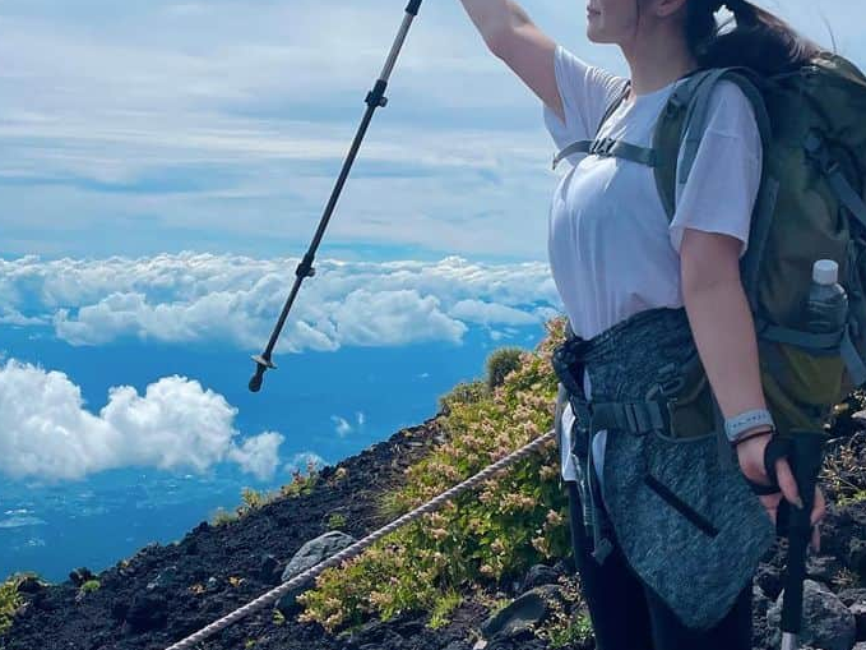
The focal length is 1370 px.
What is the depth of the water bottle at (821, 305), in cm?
311.7
